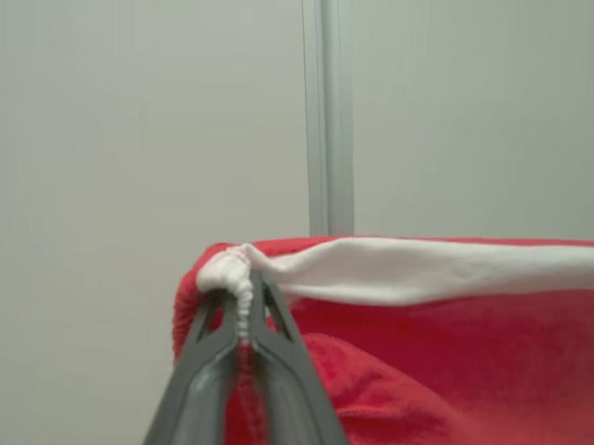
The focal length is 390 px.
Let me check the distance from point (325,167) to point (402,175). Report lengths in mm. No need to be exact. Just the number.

100

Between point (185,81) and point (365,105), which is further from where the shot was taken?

point (365,105)

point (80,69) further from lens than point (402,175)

No

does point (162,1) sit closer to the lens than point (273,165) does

Yes

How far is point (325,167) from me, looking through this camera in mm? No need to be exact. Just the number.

504

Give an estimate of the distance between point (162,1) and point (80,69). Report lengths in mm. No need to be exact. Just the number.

111

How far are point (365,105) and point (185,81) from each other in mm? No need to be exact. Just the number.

216

